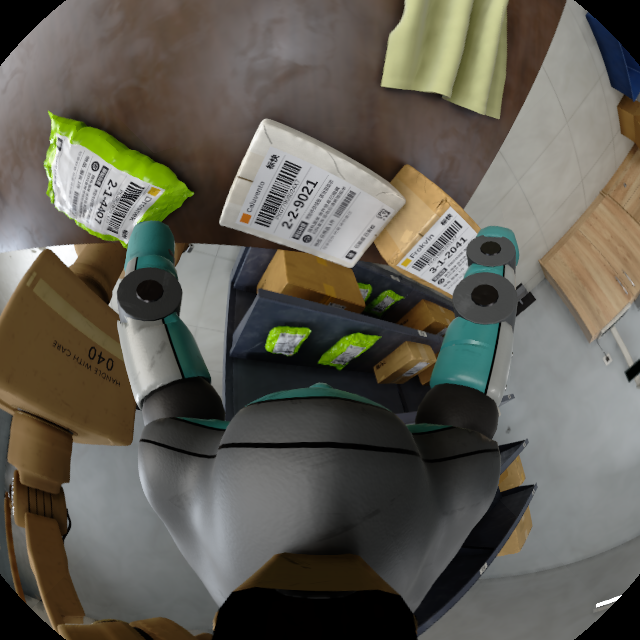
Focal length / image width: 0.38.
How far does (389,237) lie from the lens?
0.743 ft

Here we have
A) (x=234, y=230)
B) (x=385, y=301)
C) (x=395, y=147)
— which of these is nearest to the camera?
(x=395, y=147)

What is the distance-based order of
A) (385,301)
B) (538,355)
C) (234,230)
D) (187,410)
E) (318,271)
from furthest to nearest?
(538,355)
(385,301)
(318,271)
(234,230)
(187,410)

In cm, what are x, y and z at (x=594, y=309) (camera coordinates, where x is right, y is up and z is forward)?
(205.3, 7.9, 100.7)

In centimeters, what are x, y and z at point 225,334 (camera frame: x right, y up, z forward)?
(-38.4, -5.9, 94.9)

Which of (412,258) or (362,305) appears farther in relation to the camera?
(362,305)

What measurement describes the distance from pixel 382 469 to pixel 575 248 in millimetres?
2432

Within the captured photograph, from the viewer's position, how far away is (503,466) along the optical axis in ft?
2.675

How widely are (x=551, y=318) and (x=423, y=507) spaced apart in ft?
8.998

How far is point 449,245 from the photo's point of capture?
209 millimetres

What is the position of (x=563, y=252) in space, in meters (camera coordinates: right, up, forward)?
(2.009, 0.557, 1.264)

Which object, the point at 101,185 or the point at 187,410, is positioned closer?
the point at 187,410

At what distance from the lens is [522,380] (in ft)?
5.929

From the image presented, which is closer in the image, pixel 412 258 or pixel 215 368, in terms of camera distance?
pixel 412 258

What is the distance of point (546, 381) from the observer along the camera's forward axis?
5.175 feet

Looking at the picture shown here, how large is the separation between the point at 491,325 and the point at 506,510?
1780mm

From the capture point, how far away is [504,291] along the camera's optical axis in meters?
0.063

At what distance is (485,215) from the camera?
1.112 m

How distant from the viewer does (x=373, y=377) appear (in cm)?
122.2

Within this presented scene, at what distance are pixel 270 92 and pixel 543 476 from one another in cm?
295.9

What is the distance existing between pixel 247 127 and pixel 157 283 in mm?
193

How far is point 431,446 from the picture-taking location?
1.75 inches

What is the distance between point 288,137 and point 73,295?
503 millimetres
